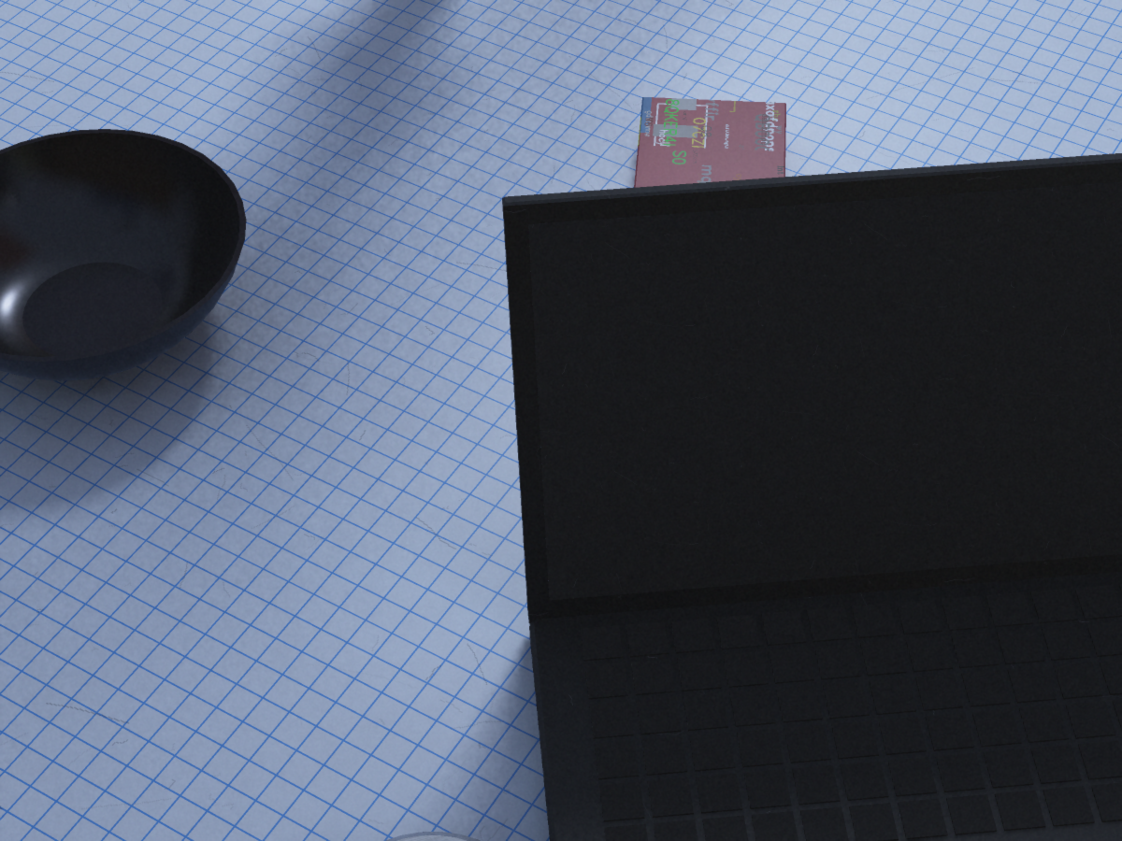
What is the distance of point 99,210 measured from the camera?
1004mm

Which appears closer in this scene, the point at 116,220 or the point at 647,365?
the point at 647,365

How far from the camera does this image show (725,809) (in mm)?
770

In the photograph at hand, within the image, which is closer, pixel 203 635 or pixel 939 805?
pixel 939 805

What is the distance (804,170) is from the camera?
3.424 feet

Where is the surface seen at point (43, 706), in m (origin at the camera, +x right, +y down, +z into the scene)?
(-0.213, 0.118, 0.823)

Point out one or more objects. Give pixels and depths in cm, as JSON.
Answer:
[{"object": "bowl", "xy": [108, 249], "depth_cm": 100.2}]

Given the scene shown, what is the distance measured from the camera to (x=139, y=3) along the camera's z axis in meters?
1.15

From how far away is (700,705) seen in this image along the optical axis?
803 millimetres

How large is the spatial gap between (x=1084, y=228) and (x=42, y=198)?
1.692 ft

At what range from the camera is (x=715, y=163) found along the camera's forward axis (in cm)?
100.8

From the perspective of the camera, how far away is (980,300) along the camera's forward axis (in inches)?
30.76

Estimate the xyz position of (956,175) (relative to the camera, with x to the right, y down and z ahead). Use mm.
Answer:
(150, -93, 756)

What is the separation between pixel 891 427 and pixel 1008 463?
5.3cm

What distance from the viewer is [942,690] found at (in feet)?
2.64

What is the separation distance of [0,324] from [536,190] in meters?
0.28

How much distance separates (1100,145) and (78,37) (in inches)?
22.36

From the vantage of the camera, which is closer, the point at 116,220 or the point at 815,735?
the point at 815,735
